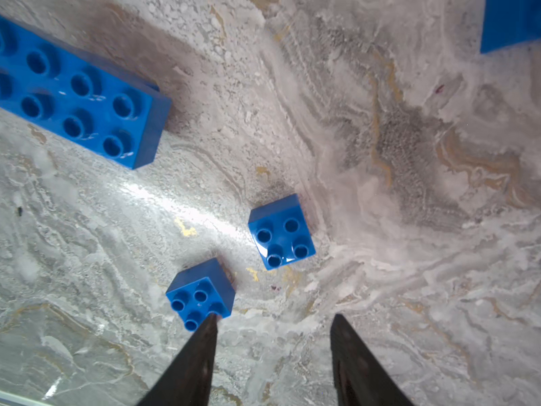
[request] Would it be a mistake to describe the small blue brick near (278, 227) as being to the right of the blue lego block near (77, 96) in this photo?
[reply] no
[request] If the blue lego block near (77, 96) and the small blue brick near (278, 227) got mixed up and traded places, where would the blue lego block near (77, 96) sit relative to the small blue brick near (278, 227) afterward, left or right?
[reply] right
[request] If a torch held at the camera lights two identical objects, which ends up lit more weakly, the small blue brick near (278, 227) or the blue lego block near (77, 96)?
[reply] the small blue brick
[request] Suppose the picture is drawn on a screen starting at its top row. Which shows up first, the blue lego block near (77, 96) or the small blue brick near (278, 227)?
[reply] the blue lego block
